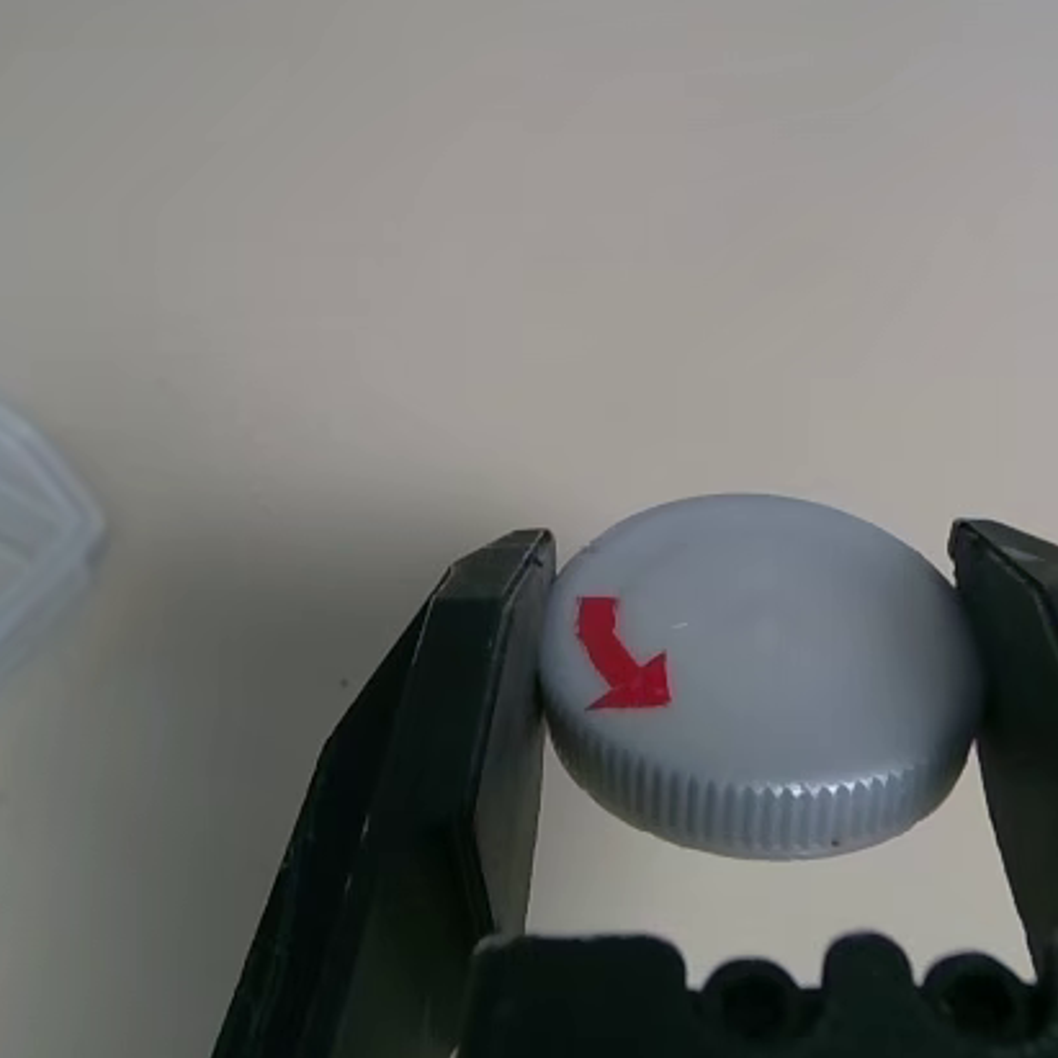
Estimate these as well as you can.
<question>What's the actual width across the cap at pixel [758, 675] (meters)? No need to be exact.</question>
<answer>0.05 m, roughly.</answer>
